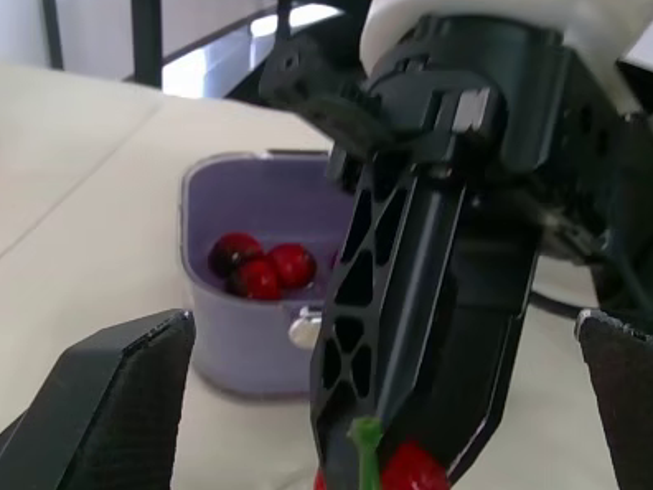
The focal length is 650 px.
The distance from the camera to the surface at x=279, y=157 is 40 cm.
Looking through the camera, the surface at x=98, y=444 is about 6 cm away.
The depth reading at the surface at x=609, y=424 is 9 cm.
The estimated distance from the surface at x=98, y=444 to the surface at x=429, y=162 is 8 cm.
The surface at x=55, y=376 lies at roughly 7 cm from the camera.
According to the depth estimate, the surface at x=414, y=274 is 12 cm from the camera.
